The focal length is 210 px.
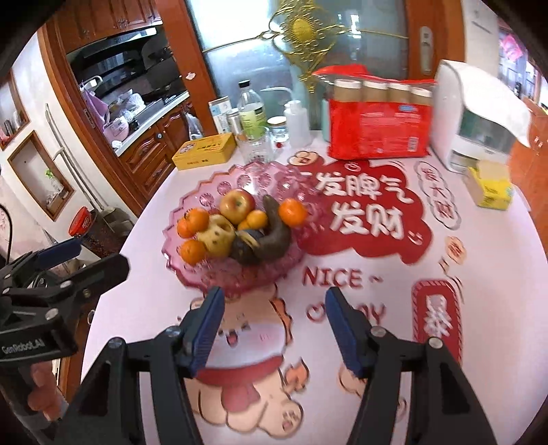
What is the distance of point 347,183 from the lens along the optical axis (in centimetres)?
42.0

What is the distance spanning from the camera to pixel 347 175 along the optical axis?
0.434 meters

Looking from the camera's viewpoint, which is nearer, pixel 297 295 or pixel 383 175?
pixel 297 295

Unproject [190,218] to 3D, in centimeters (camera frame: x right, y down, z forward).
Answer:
(-12.6, -2.5, 29.8)

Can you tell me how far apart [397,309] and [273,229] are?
0.224m

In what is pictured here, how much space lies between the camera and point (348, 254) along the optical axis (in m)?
0.325

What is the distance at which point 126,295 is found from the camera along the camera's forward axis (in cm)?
35.2

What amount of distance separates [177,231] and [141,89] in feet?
7.056

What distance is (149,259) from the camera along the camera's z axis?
397mm

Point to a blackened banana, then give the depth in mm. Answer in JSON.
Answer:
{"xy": [274, 233], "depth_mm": 301}

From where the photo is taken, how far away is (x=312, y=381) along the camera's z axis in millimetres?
223

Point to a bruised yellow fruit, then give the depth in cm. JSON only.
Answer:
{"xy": [219, 236], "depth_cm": 31.5}

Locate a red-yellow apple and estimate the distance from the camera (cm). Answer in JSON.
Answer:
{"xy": [237, 204], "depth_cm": 35.8}

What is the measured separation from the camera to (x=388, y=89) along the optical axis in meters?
0.324

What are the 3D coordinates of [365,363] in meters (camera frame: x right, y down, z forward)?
(0.034, 0.048, 0.062)

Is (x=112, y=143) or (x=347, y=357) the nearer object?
(x=347, y=357)

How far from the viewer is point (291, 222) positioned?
30.7 centimetres

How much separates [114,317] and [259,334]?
0.326m

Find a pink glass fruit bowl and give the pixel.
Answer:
[206, 274]

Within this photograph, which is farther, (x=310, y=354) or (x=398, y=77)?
(x=398, y=77)

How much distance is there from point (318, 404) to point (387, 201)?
375 millimetres
